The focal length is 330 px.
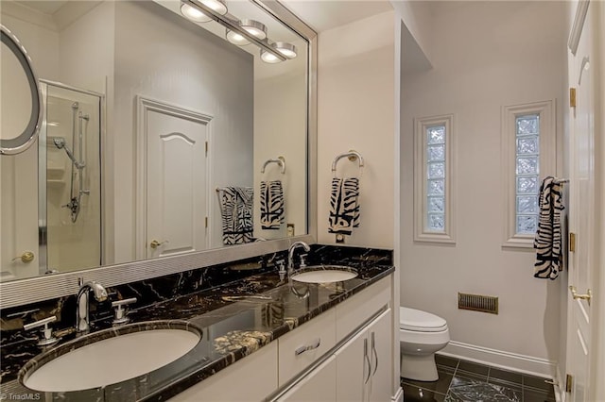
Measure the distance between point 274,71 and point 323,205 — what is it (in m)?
0.95

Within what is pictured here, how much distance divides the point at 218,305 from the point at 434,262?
215cm

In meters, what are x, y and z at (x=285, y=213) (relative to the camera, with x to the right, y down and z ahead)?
(-0.11, 0.08, 2.20)

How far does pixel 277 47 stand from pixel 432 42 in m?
1.55

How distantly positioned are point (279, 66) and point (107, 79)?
3.86ft

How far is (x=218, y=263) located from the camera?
164 cm

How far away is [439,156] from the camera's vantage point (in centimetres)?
288

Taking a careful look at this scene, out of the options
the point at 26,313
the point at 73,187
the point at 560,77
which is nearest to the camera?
the point at 26,313

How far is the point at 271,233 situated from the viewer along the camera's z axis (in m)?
2.08

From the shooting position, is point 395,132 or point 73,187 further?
point 395,132

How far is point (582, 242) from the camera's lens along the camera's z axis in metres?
1.39

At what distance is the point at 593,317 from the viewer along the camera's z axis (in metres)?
1.12

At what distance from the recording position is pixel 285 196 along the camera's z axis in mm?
2215

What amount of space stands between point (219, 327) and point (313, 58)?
76.9 inches

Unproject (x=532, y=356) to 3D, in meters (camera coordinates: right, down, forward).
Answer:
(1.72, 1.17, 2.49)

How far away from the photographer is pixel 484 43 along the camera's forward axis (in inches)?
104

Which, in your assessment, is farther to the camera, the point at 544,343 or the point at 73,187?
the point at 544,343

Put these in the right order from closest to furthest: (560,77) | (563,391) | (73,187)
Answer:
(73,187), (563,391), (560,77)

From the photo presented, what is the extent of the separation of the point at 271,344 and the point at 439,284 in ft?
7.26

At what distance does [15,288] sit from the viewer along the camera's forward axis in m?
0.94

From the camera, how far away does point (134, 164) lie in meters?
1.32

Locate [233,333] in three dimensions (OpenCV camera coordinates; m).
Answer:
(-0.21, 0.40, 1.00)

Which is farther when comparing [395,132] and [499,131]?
[499,131]
